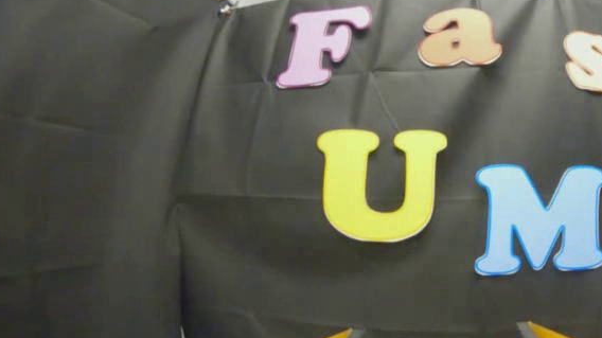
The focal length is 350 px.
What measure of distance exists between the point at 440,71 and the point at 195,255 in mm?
1005

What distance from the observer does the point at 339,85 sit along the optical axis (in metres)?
0.990

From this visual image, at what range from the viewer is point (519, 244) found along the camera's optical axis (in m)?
0.699

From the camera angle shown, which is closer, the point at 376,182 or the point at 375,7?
the point at 376,182

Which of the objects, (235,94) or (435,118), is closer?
(435,118)

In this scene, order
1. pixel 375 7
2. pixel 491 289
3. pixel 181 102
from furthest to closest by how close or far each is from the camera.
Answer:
pixel 181 102 > pixel 375 7 > pixel 491 289

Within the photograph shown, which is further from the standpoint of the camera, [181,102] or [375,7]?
[181,102]

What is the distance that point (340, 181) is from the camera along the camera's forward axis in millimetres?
922

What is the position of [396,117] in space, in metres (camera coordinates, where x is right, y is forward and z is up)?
(0.260, 0.902, 0.166)

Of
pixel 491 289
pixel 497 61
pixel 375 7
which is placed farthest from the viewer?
pixel 375 7

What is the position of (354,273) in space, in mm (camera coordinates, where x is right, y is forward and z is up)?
(131, 866, -320)

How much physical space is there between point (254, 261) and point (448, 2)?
110.4 cm

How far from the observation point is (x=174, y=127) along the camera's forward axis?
44.01 inches

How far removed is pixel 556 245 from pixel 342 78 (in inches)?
32.21

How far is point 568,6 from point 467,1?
0.346 m

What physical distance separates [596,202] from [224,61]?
1.314 metres

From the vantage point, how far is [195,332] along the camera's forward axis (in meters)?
1.036

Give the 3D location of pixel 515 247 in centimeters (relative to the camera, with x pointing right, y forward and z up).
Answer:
(52.8, 70.1, -22.9)

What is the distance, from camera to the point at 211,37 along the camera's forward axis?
123.8 cm

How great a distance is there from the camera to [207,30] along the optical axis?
1214 millimetres

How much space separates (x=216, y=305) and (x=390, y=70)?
3.258ft

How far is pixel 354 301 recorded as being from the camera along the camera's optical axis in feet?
2.794

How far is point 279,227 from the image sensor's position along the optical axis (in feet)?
3.201
